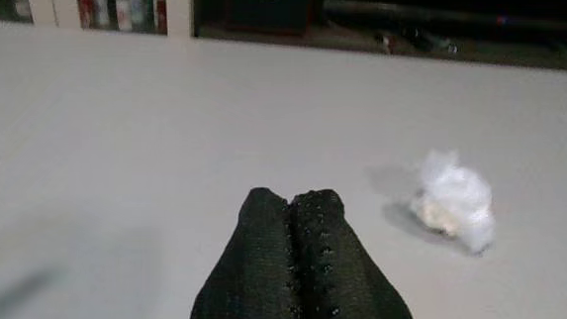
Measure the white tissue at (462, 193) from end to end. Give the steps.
True size ≈ 4.3 cm
Endpoints: (441, 231), (475, 171)
Size in the image = √((475 − 441)² + (231 − 171)²) = 69 px
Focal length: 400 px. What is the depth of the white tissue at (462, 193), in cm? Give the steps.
Depth = focal length × true size ÷ size in the image = 400 × 4.3 ÷ 69 = 24.9 cm
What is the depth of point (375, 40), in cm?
103.9
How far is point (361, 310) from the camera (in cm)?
6.1
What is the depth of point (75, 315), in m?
0.195
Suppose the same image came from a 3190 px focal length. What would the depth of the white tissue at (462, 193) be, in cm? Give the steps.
Depth = focal length × true size ÷ size in the image = 3190 × 4.3 ÷ 69 = 198.8 cm
